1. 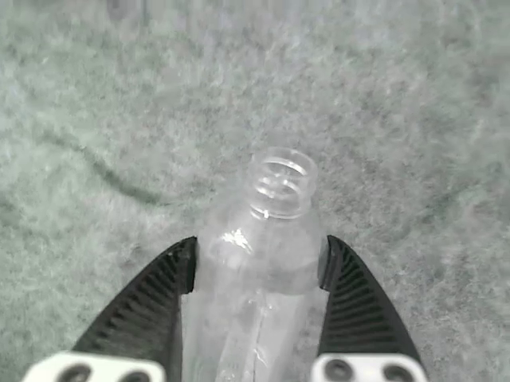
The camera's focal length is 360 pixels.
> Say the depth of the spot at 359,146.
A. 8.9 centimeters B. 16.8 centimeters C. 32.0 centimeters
B
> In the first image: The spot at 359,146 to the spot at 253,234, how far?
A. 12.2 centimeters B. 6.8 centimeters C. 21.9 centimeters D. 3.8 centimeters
B
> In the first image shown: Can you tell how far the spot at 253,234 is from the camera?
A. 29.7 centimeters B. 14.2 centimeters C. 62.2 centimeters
B
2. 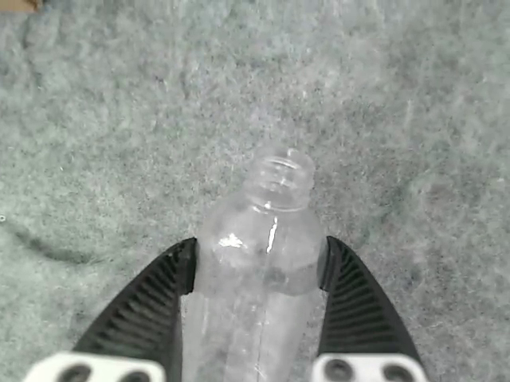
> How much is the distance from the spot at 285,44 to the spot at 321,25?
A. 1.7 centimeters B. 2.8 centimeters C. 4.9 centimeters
A
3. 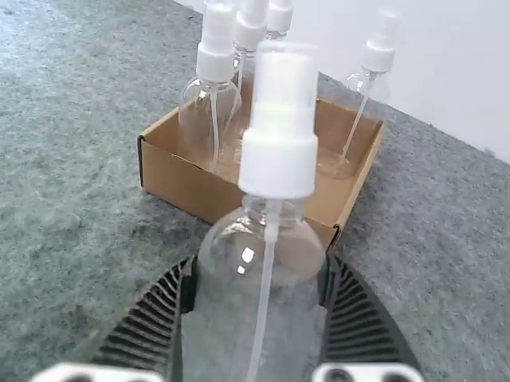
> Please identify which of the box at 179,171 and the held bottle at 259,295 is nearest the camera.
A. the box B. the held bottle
B
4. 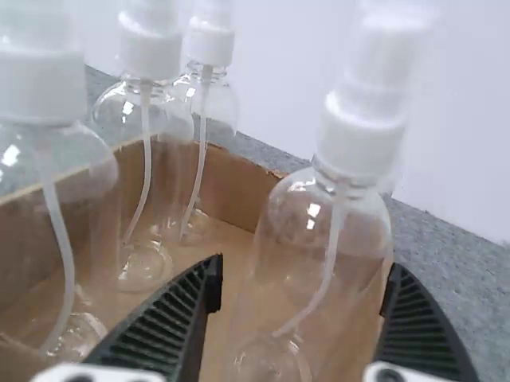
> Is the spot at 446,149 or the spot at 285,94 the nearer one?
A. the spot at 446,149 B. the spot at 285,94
A
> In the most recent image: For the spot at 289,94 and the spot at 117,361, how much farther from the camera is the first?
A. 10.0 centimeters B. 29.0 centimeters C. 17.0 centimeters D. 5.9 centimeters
B
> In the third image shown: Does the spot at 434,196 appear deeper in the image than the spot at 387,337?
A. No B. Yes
B
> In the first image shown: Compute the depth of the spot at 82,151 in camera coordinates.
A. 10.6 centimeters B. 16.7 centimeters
B
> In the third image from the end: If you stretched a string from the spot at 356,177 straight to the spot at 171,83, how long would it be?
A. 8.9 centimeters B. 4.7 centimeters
A
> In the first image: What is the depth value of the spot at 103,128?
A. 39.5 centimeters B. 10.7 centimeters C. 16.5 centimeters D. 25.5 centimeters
C
